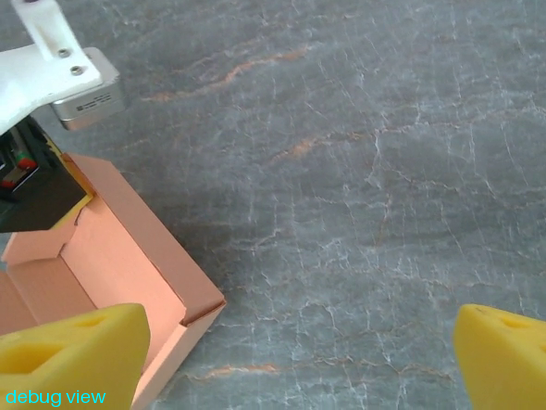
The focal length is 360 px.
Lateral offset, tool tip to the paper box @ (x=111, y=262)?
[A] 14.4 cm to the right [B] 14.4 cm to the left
[B]
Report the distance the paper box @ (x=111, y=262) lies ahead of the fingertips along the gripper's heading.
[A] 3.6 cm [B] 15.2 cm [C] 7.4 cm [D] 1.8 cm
[B]
